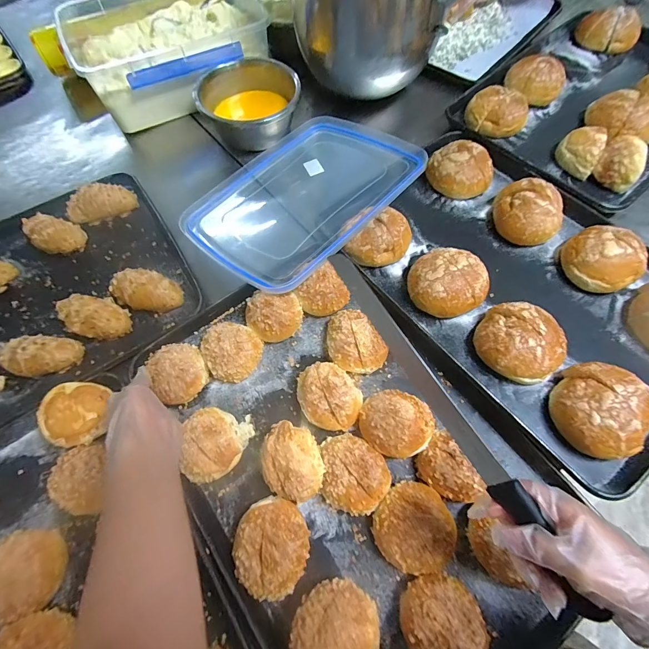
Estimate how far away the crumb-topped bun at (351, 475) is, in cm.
44.3
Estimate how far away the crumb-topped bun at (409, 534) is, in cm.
41.3
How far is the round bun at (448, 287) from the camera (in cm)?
54.3
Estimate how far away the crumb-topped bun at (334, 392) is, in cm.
49.0
